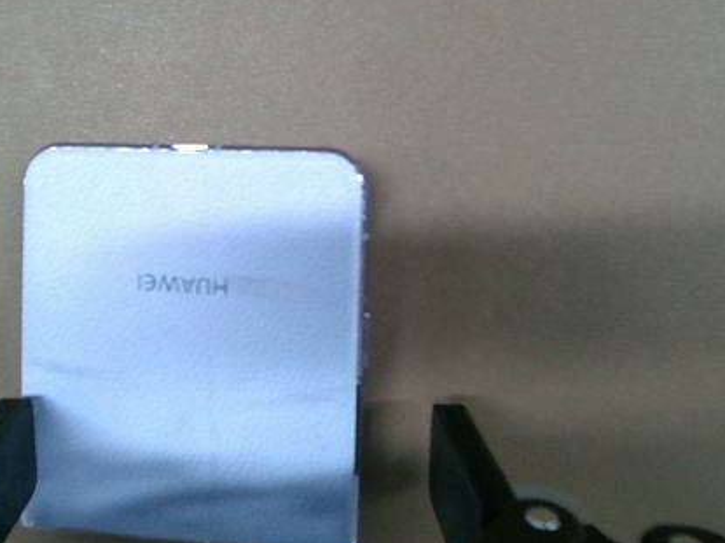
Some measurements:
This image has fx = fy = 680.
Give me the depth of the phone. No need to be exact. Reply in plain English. From where the picture was taken, the phone is about 6 inches away.
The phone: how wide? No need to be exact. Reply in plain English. Edge to edge, the phone spans 3 inches.
